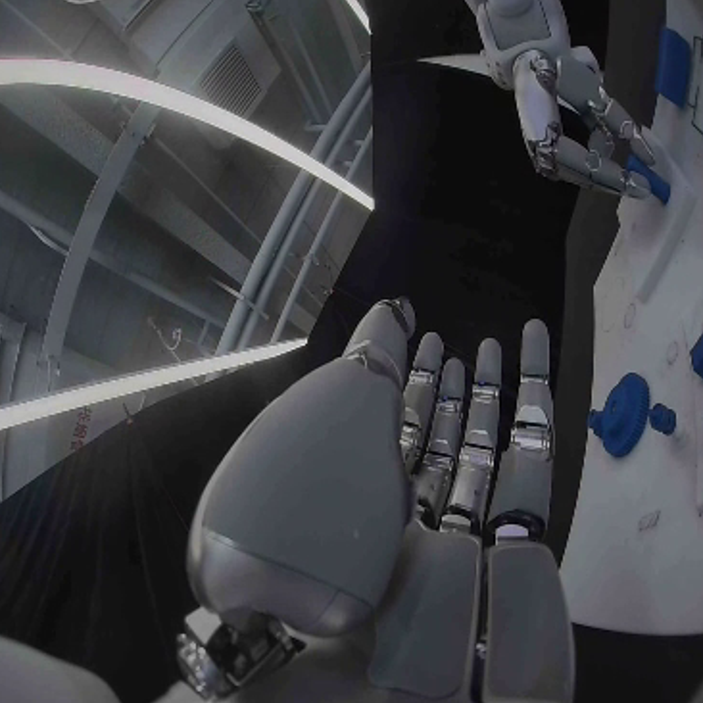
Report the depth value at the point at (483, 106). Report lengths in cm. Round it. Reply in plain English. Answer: Roughly 87 centimetres from the viewpoint.
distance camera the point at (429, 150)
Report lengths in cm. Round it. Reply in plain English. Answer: The point at (429, 150) sits about 119 centimetres away.
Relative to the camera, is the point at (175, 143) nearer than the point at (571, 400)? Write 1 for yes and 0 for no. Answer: 0
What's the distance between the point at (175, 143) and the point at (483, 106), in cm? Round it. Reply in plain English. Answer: About 211 centimetres.
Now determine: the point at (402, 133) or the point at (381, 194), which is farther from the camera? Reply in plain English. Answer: The point at (381, 194), it's more distant.
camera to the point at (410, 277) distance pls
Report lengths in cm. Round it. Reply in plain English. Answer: Estimated at 143 centimetres.
